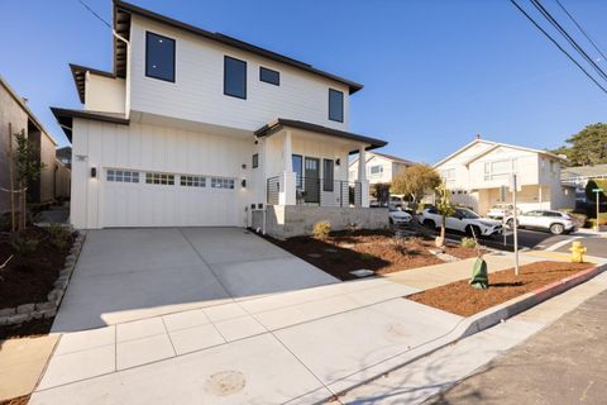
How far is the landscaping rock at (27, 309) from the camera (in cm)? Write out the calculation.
Opposite edges: (16, 309), (34, 307)
Actual size ≈ 28.0 cm
Size in the image = √((34 − 16)² + (309 − 307)²) = 18 px
Focal length ≈ 290 px
Depth = focal length × actual size / size in the image = 290 × 28.0 / 18 = 451.1 cm
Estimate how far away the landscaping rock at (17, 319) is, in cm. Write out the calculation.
Opposite edges: (6, 322), (30, 318)
Actual size ≈ 35.8 cm
Size in the image = √((30 − 6)² + (322 − 318)²) = 24 px
Depth = focal length × actual size / size in the image = 290 × 35.8 / 24 = 432.6 cm
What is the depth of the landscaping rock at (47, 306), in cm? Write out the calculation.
Opposite edges: (36, 306), (56, 305)
Actual size ≈ 32.1 cm
Size in the image = √((56 − 36)² + (306 − 305)²) = 20 px
Depth = focal length × actual size / size in the image = 290 × 32.1 / 20 = 465.4 cm
